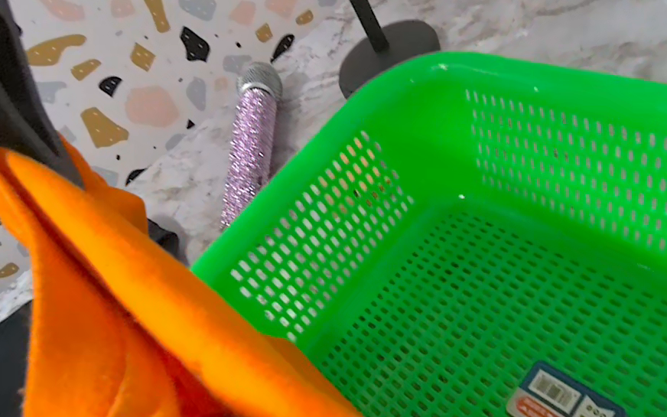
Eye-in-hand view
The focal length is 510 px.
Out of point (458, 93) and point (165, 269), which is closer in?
Point (165, 269).
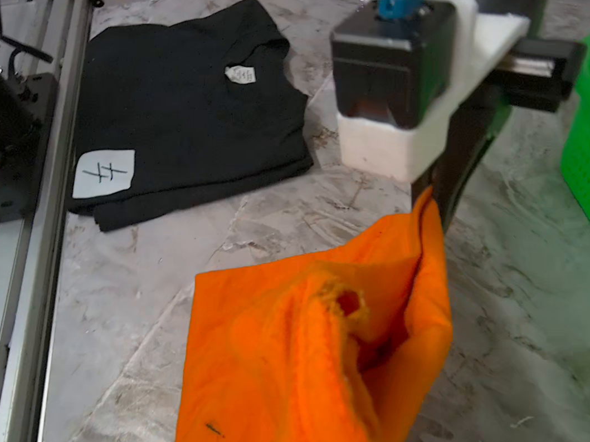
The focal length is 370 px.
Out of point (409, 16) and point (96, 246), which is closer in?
Point (409, 16).
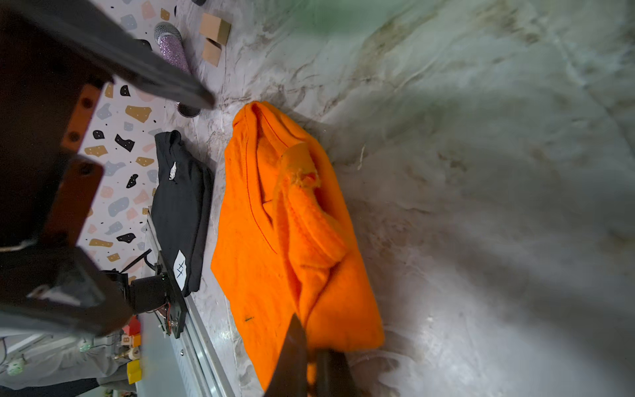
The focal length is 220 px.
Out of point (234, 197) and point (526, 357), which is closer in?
Point (526, 357).
